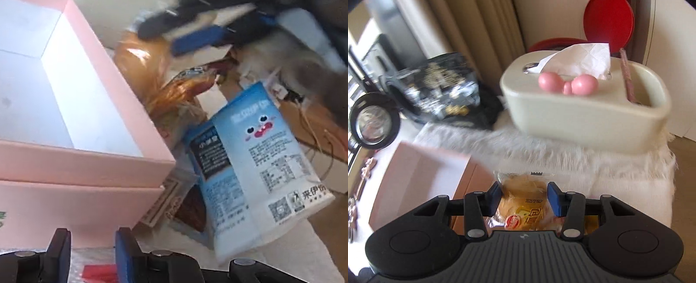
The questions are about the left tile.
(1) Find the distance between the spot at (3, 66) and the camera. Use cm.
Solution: 27.6 centimeters
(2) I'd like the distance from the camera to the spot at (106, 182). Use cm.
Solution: 16.2 centimeters
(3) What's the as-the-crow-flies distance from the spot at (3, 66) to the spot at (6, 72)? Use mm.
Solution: 10 millimeters
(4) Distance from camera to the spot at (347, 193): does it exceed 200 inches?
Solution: no
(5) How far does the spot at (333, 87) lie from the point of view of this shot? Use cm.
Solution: 22.0 centimeters
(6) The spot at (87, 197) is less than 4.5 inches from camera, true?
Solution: no
